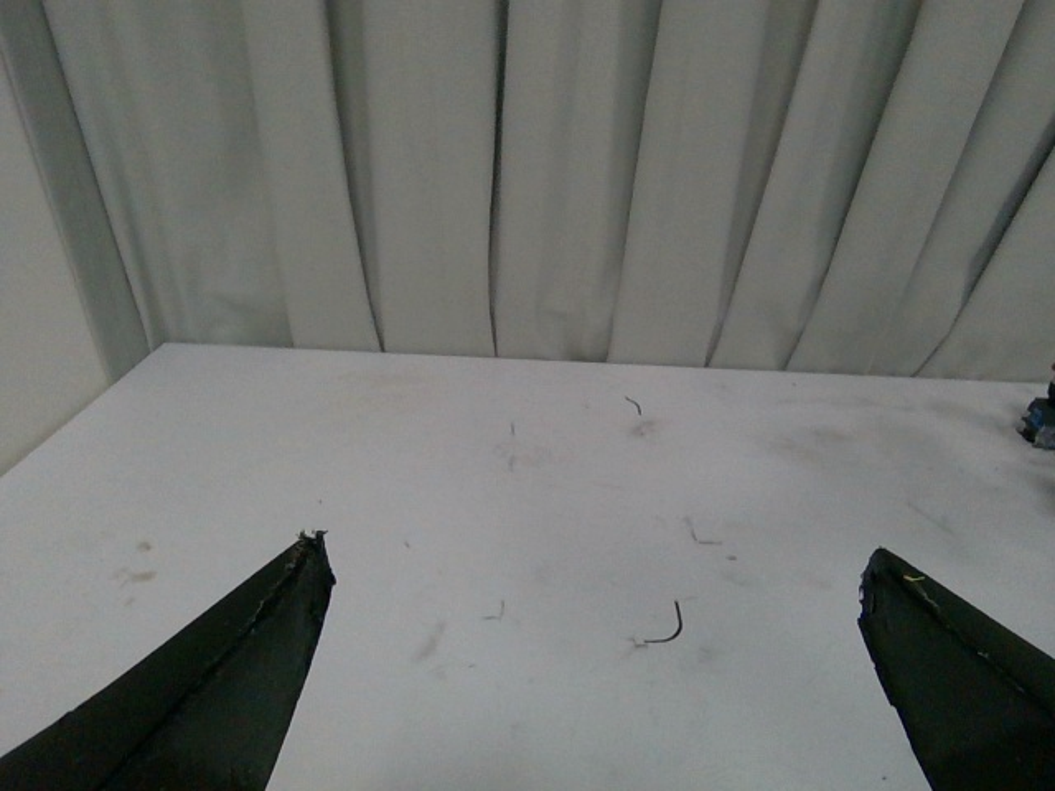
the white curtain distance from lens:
57.9cm
